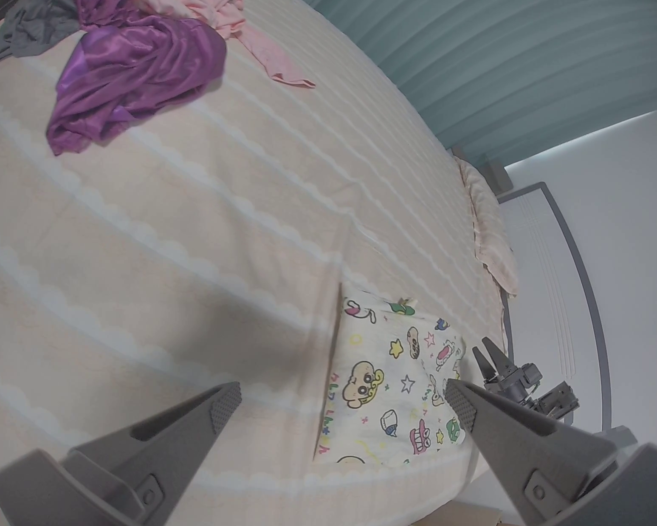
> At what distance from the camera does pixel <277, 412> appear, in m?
Pixel <277, 412> sits about 0.163 m away.
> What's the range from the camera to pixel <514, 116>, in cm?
Close to 97.8 cm.
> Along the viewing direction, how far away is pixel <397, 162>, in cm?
Close to 48.2 cm.
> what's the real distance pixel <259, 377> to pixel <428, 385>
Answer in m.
Approximately 0.221 m.
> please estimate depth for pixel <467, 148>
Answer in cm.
131.6 cm, roughly.
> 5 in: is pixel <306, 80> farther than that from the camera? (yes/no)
Yes.
